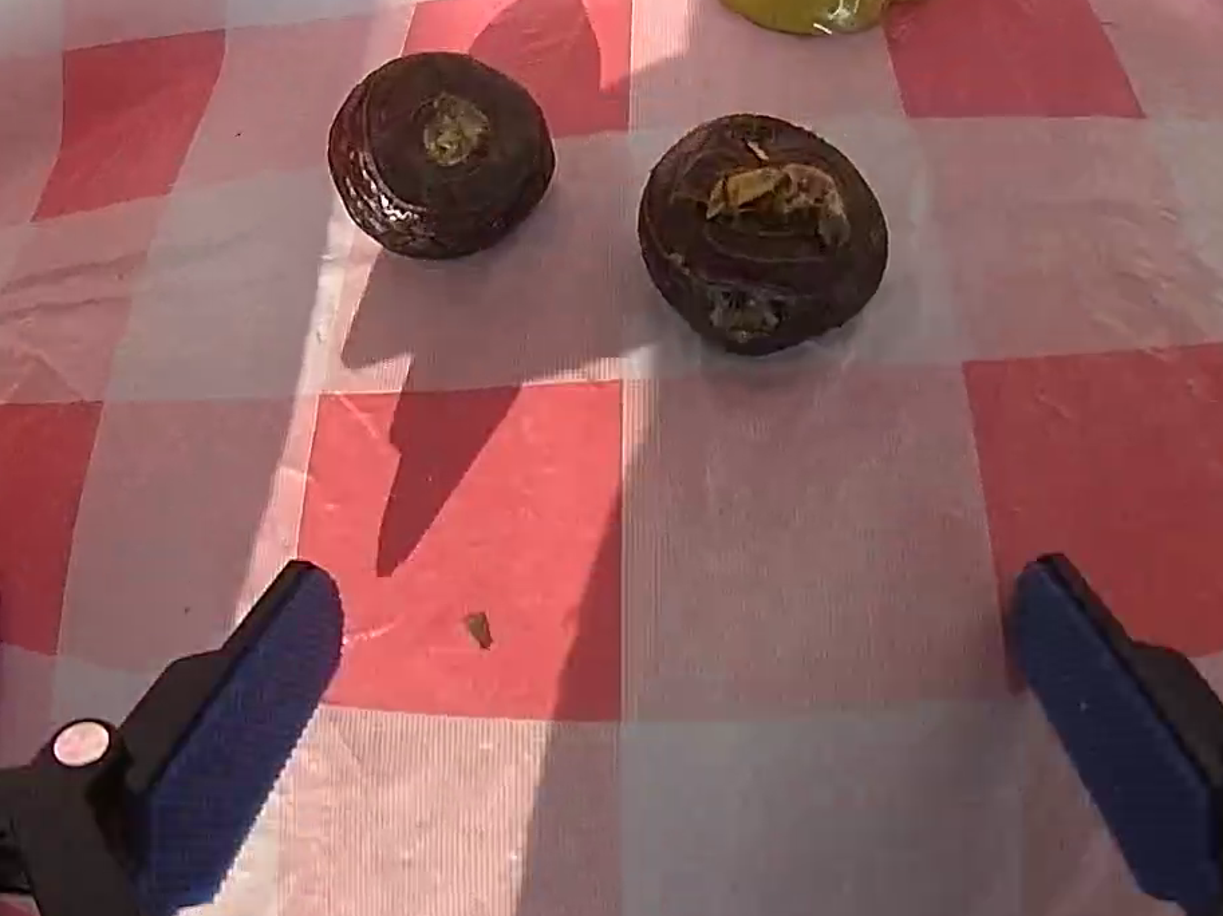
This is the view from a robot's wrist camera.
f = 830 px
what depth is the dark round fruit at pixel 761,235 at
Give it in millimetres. 126
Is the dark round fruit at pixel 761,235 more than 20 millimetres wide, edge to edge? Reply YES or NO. YES
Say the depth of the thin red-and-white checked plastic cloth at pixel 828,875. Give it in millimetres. 96
